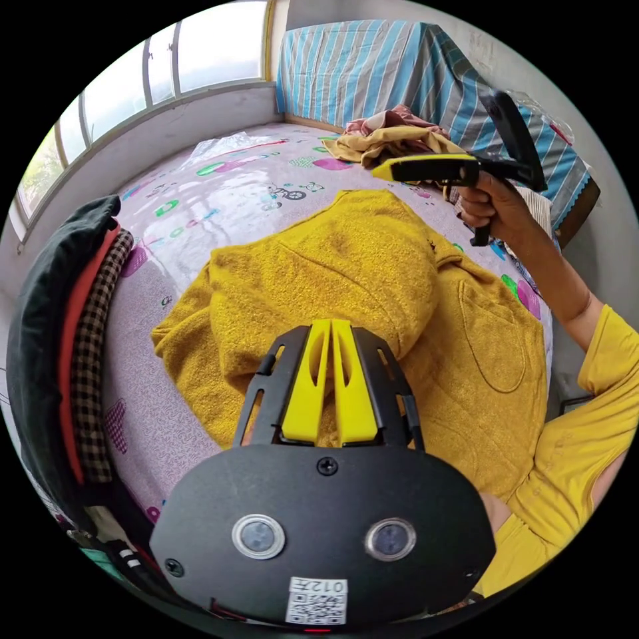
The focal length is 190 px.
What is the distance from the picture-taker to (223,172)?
493 mm

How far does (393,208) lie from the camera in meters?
0.263

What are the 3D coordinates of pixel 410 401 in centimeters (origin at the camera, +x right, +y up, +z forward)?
(3.9, -3.4, 7.3)

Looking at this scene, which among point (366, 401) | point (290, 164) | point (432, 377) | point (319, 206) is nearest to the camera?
point (366, 401)

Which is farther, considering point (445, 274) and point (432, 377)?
point (445, 274)

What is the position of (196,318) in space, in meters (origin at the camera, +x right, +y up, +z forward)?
(-0.146, 0.007, 0.187)

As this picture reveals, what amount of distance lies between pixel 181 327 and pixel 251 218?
30.3 cm

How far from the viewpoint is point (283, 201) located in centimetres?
40.0

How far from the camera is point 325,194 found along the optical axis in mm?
427

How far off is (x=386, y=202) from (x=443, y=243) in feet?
0.520

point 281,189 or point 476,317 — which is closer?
point 476,317

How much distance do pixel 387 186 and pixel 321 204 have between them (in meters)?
0.285

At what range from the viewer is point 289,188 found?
0.434 metres

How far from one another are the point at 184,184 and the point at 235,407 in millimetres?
813

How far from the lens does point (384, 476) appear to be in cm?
4.3

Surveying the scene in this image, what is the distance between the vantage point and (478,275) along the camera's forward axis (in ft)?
1.023

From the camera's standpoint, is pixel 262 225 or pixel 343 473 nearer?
pixel 343 473

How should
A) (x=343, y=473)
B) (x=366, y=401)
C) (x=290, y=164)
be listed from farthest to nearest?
(x=290, y=164) > (x=366, y=401) > (x=343, y=473)

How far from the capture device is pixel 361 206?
0.896ft

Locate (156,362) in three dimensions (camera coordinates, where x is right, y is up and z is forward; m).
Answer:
(-0.255, -0.058, 0.216)

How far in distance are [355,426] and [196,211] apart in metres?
0.589

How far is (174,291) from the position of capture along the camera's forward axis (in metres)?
0.273

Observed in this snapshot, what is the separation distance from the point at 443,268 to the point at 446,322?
0.126m
